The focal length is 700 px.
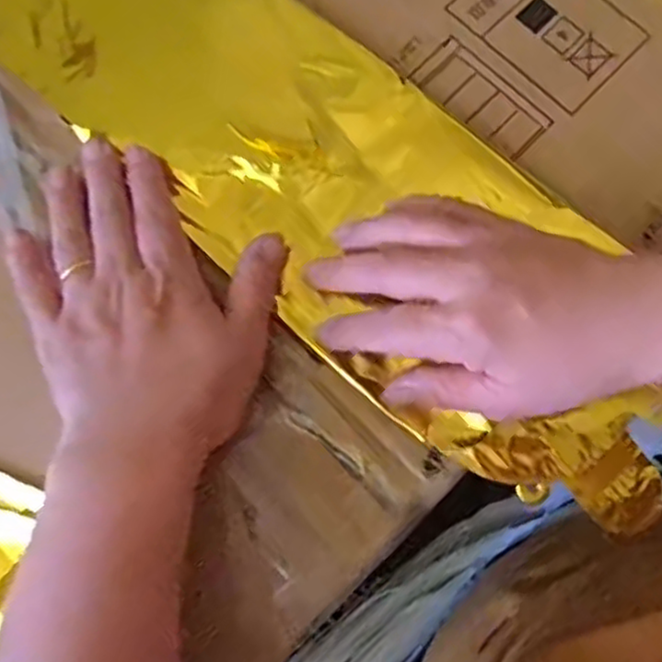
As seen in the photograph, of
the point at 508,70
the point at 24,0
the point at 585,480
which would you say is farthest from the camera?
the point at 24,0

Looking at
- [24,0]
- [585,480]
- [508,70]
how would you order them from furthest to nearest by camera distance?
[24,0] > [508,70] > [585,480]

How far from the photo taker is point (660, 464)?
1.577 ft

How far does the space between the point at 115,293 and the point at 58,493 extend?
8.6 cm

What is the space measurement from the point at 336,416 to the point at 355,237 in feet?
0.277

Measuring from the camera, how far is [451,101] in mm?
357

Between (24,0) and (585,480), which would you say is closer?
(585,480)

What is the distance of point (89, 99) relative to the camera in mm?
373

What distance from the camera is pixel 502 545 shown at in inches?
20.27

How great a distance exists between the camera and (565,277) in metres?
0.274

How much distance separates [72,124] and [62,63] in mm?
39

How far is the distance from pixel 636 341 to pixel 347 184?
0.515 feet

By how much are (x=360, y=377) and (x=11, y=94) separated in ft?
0.780

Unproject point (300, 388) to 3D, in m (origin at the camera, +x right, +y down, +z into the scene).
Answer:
(-0.013, 0.026, 0.335)

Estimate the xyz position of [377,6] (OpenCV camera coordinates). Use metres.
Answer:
(0.025, -0.175, 0.370)

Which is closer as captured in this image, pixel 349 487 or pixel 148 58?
pixel 349 487

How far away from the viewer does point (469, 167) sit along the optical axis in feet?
1.119

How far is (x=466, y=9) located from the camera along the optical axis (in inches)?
14.35

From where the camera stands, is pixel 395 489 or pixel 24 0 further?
pixel 24 0

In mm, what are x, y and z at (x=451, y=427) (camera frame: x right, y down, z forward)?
(56, 44, 321)

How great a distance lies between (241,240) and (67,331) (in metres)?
0.088

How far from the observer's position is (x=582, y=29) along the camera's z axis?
13.95 inches

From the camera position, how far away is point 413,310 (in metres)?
0.289
